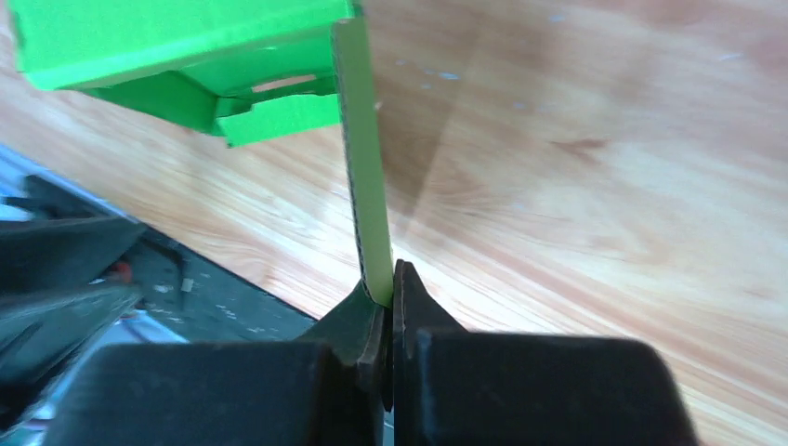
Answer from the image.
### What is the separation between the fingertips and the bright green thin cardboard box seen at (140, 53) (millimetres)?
96

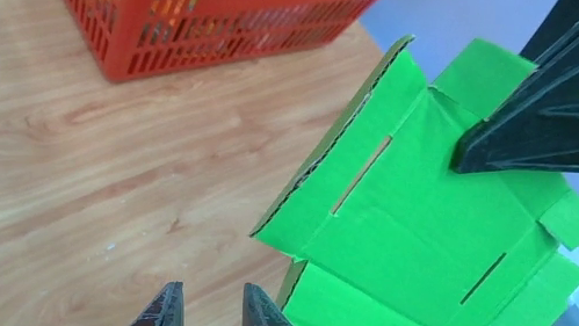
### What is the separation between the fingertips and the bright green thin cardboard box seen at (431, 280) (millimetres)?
129

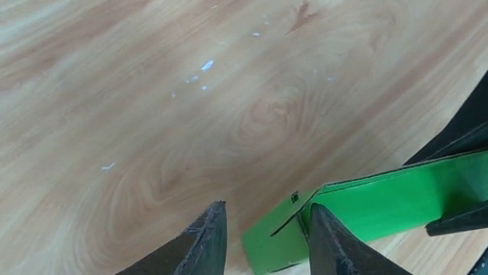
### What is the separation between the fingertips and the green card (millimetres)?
49

